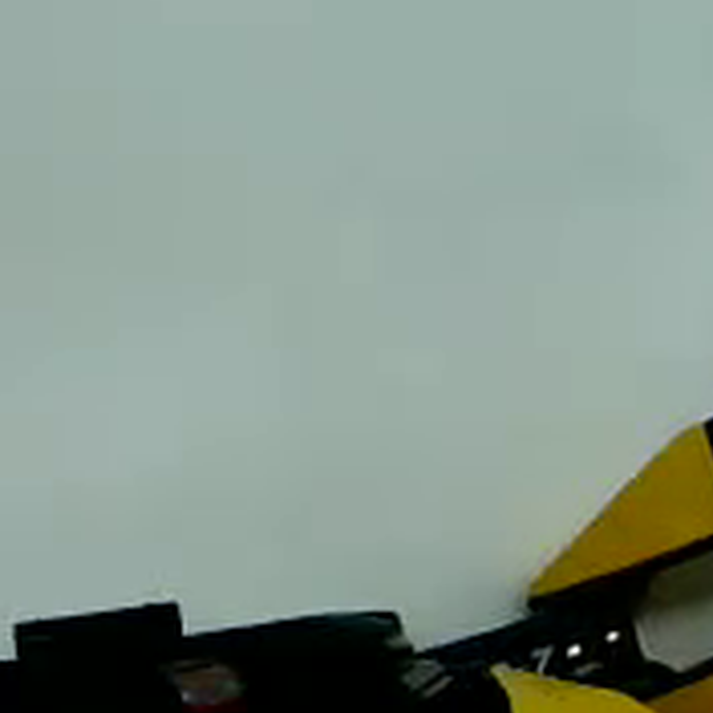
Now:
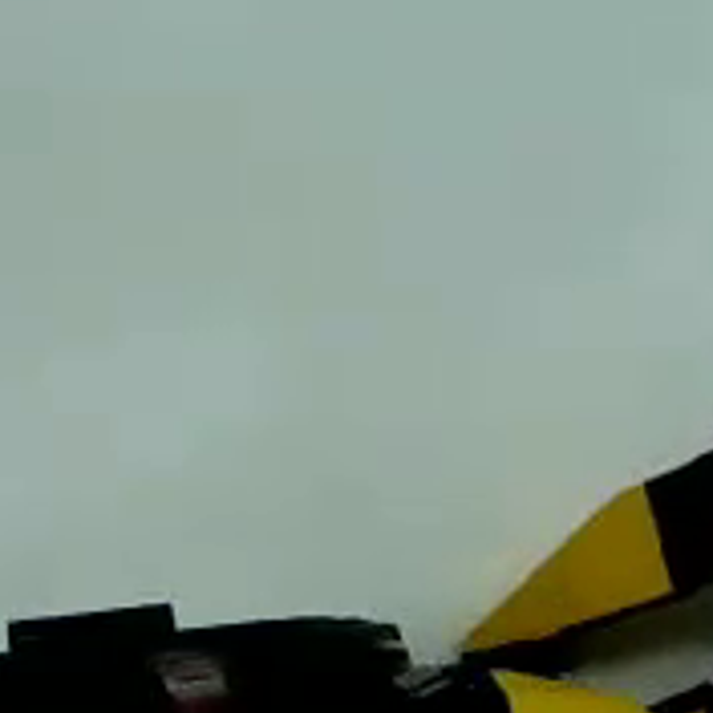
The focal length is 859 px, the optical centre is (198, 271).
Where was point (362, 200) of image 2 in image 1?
[341, 199]
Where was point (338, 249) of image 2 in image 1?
[316, 247]
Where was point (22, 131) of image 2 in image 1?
[2, 130]
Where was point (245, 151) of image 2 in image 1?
[224, 150]
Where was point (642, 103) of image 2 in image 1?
[624, 101]
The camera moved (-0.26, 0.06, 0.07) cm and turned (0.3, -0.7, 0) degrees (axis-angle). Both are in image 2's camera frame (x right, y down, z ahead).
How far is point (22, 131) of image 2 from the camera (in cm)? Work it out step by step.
Match in image 1: (2, 130)
Lens distortion: small
Without the rotation = (2, 130) rotated by (-0.3, 0.7, 0) degrees = (13, 135)
Disparity in x = 13 - 22 = -9 px, too small to triangulate
Estimated depth ≈ 21.5 cm
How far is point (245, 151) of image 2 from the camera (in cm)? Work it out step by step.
Match in image 1: (224, 150)
Lens distortion: small
Without the rotation = (224, 150) rotated by (-0.3, 0.7, 0) degrees = (234, 155)
Disparity in x = 234 - 245 = -11 px
Pixels from centre = 234 - 198 = 36 px
Depth = (focal length * move right - pixels from centre * move ahead) / disparity = (859 * (-0.26) - 36 * 0.07) / (-11) = (-223.34 - 2.52) / (-11) = -225.86 / (-11) = 20.5 cm
